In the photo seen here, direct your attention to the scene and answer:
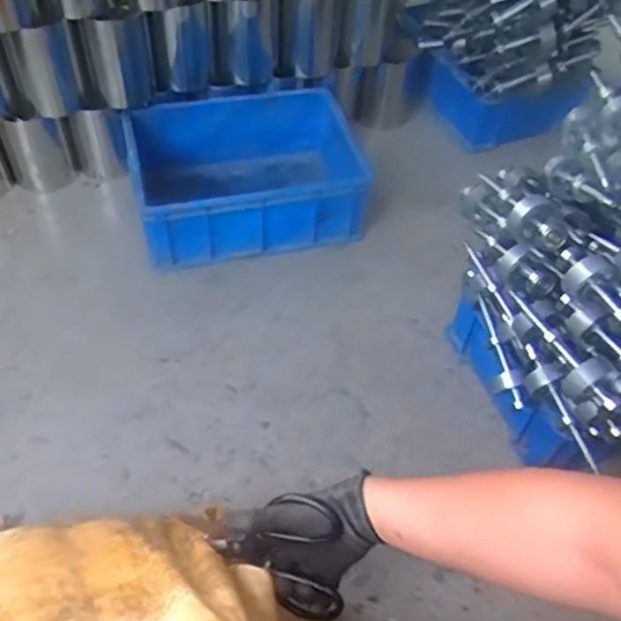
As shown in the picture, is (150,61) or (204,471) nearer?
(204,471)

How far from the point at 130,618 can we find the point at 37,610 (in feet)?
0.36

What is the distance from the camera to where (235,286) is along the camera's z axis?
1106 millimetres

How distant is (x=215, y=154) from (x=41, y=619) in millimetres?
943

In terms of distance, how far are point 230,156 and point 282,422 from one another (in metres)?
0.62

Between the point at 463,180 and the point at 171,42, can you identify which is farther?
the point at 463,180

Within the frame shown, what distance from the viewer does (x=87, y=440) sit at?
3.014ft

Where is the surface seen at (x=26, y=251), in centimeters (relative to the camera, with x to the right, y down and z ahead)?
(-58.1, -12.0, 132.3)

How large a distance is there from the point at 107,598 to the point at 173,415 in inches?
14.12

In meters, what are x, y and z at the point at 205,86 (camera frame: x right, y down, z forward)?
(-0.204, -0.439, 1.262)

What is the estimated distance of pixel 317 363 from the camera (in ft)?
3.41

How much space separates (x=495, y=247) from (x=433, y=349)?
0.33 metres

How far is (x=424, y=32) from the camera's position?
4.881 ft

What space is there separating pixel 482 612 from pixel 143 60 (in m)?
1.04

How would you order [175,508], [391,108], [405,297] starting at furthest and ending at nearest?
[391,108] → [405,297] → [175,508]

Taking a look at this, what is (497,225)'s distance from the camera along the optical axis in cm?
76.5

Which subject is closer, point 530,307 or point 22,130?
point 530,307

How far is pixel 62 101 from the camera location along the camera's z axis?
46.33 inches

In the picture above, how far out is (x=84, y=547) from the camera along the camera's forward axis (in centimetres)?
71.5

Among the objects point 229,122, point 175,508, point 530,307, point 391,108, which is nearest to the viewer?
point 530,307

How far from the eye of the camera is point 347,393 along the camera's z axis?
3.304ft

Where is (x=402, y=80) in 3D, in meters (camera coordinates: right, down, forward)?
(0.205, -0.510, 1.434)

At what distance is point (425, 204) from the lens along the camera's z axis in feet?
4.34
